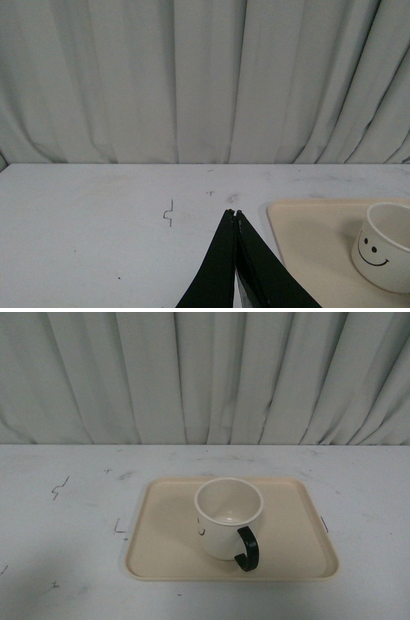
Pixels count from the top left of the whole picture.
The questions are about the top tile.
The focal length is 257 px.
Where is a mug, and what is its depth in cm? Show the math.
Pixel: (383, 255)
Opposite edges: (380, 203), (380, 288)
Size in pixels = 288 − 203 = 85 px
Actual size ≈ 11.4 cm
Distance from the camera = focal length × actual size / size in pixels = 257 × 11.4 / 85 = 34.5 cm
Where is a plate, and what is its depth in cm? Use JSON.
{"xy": [307, 237], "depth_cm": 42.3}
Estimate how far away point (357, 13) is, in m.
0.426
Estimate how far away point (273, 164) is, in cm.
63.1
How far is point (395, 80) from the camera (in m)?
0.500
